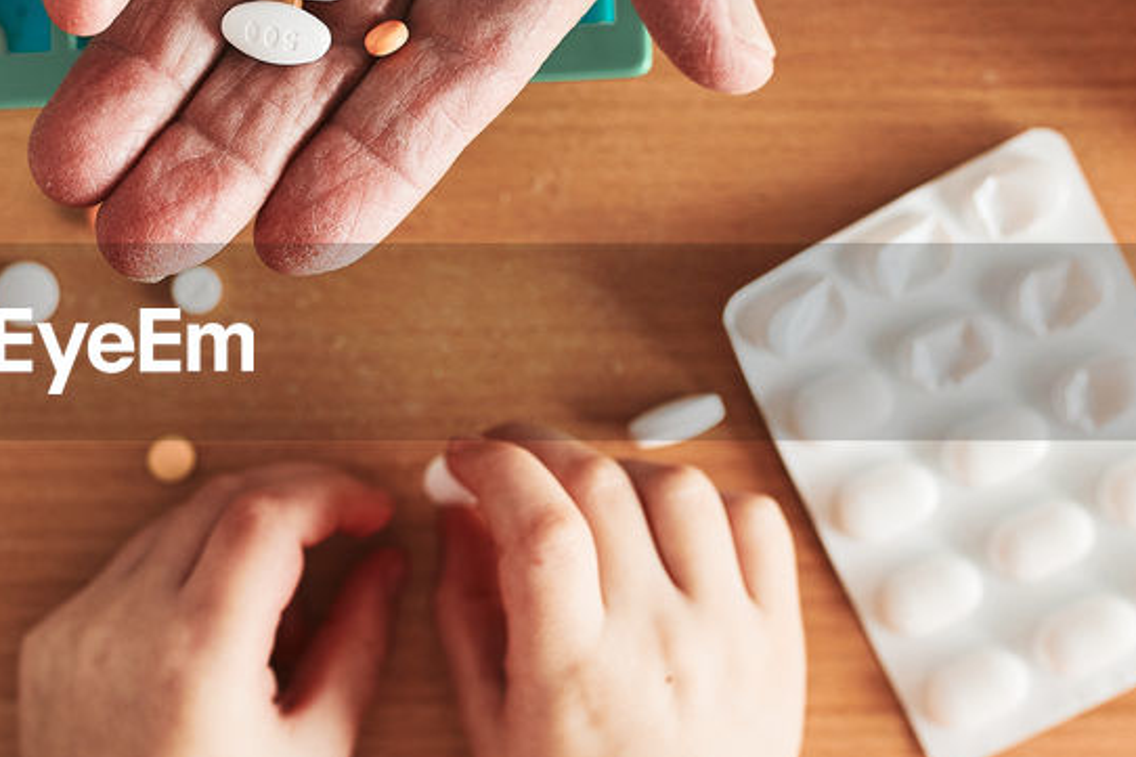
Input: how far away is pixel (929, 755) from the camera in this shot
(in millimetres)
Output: About 345 mm
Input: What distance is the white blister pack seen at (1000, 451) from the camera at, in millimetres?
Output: About 342 mm
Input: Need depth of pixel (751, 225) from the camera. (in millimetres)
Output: About 350 mm
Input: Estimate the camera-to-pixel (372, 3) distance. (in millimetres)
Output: About 308 mm
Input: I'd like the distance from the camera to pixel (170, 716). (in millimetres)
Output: About 328 mm
